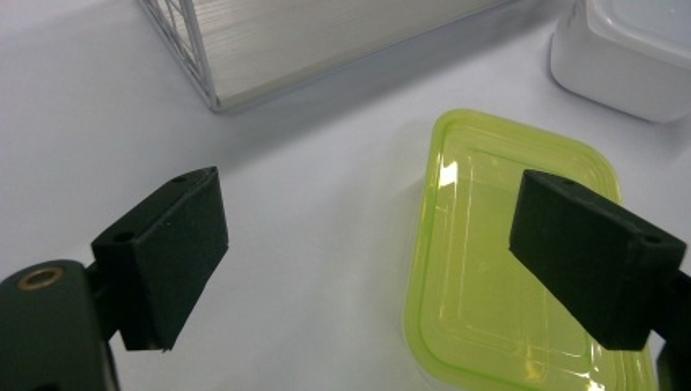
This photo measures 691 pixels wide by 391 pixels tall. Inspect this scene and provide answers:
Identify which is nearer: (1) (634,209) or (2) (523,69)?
(1) (634,209)

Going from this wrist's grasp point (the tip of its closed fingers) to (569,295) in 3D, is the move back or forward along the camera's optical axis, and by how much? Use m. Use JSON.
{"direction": "back", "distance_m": 0.025}

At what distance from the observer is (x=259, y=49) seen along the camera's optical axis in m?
0.265

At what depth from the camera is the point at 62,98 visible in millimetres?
235

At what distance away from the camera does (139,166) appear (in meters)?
0.219

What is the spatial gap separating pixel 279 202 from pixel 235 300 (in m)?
0.063

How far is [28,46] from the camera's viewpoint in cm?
25.1

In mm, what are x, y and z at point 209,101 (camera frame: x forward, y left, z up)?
(244, 94, 65)

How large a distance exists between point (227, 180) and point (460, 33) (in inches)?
9.99

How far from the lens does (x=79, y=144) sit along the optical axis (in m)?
0.221

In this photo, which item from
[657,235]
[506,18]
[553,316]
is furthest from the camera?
[506,18]

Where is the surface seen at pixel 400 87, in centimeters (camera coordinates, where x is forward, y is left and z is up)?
(28.4, -4.4, 8.7)

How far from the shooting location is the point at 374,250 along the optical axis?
0.705 ft

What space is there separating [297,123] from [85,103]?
142 millimetres

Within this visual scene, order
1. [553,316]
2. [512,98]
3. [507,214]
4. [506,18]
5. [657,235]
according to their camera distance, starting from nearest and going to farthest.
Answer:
[657,235] < [553,316] < [507,214] < [512,98] < [506,18]

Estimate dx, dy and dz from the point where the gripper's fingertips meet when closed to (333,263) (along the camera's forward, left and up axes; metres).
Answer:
(0.096, 0.017, -0.037)

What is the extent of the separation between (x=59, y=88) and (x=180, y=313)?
0.246m

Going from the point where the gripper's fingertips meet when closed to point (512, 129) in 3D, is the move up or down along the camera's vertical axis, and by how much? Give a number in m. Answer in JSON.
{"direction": "up", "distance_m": 0.041}

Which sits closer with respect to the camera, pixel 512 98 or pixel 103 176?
pixel 103 176

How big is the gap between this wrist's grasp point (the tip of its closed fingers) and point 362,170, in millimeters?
131

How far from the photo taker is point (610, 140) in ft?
0.945

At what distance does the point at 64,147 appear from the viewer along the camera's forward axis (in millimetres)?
218

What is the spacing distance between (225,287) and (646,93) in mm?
341

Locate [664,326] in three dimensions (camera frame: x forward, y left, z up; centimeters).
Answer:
(7.0, -6.3, -2.6)

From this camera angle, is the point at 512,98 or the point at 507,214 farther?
the point at 512,98

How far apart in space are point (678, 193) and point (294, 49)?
316 mm

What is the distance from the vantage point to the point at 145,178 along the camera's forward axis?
0.216 m
